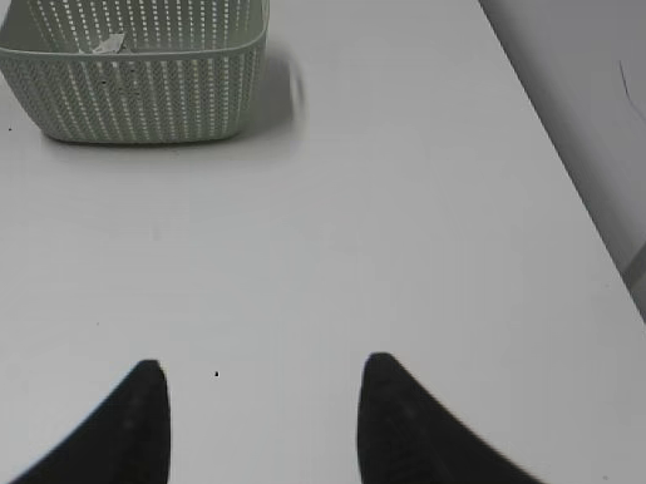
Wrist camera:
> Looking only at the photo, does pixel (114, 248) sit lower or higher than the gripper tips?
Higher.
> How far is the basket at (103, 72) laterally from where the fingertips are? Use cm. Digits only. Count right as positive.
-10.7
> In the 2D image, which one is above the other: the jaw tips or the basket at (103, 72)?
The basket at (103, 72).
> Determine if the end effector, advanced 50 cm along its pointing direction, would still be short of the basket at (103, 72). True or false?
False.
